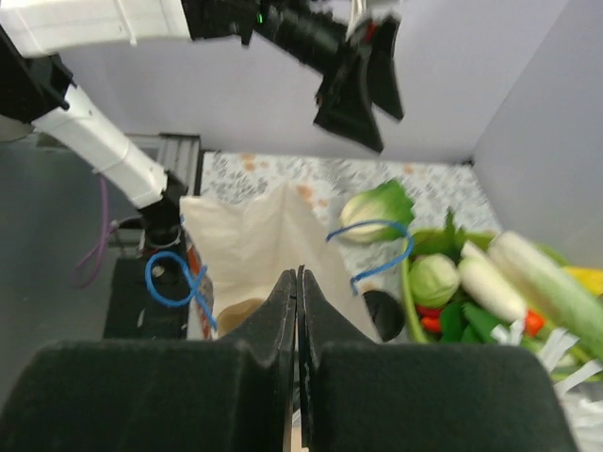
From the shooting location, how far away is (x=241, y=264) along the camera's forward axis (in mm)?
564

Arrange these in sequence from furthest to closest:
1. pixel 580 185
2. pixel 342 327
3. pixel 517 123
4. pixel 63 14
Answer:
pixel 517 123, pixel 580 185, pixel 63 14, pixel 342 327

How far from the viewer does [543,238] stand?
79.0 cm

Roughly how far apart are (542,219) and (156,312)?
802 mm

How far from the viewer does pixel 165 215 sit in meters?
0.616

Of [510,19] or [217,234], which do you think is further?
[510,19]

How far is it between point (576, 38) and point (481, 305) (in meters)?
0.570

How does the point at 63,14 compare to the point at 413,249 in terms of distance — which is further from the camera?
the point at 413,249

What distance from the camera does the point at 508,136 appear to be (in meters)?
0.891

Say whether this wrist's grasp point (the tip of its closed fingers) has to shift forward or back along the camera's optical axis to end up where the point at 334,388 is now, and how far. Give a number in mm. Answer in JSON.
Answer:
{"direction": "back", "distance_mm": 115}

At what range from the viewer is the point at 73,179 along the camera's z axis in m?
0.776

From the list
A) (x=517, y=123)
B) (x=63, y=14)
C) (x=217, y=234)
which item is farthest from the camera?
(x=517, y=123)

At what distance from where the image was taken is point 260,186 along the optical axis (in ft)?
2.764

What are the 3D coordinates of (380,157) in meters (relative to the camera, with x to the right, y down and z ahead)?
(0.212, -0.196, 1.004)

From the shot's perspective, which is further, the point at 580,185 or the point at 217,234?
the point at 580,185

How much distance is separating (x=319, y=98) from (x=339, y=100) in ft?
0.093

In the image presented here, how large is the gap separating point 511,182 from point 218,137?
0.717 m

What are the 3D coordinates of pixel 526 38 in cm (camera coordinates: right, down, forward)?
(48.3, -41.3, 78.7)

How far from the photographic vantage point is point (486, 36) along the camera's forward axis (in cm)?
77.6

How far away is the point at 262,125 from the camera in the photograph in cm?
89.9

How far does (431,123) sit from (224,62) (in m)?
0.527

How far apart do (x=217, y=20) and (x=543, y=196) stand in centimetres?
75.0

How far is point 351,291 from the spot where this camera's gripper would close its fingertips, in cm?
26.7

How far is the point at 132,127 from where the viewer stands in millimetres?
868

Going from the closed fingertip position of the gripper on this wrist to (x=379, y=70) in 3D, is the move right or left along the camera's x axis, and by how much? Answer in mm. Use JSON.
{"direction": "right", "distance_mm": 97}

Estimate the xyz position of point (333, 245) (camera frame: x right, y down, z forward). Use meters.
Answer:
(0.036, 0.018, 0.434)

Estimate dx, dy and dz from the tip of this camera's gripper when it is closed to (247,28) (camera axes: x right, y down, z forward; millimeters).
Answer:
(-56, -233, 240)
